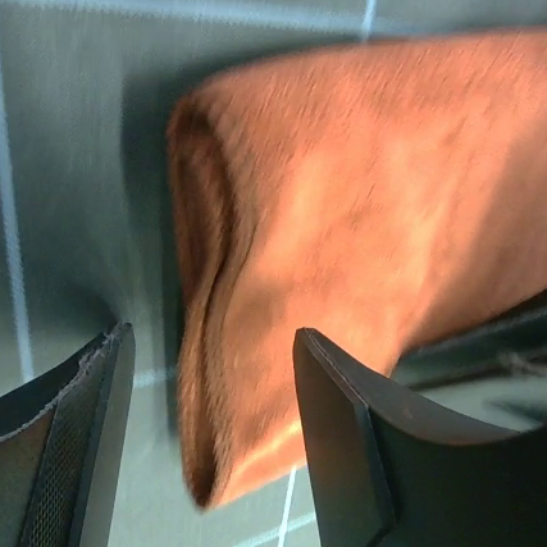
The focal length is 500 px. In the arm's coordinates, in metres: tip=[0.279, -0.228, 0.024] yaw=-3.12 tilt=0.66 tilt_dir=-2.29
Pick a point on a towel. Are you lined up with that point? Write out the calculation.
Towel: pixel (378, 195)
Spot straight below the gripper: (212, 339)
Gap right in the image ≈ 0.061 m
Gap up in the image ≈ 0.037 m
Image right, in the arm's axes = (cos(yaw), sin(yaw)) = (cos(-3.12), sin(-3.12)) = (-1.000, -0.022)
Image up, in the arm's axes = (-sin(yaw), cos(yaw)) = (0.022, -1.000)
Move = gap right × image right + gap up × image up = 0.061 × (-1.000, -0.022) + 0.037 × (0.022, -1.000) = (-0.060, -0.038) m
New position = tip + move = (0.279, -0.228) + (-0.060, -0.038) = (0.219, -0.266) m
Length of the move = √((-0.060)² + (-0.038)²) = 0.071 m
Lined up (within 0.02 m)? 0.071 ≥ 0.02, so no
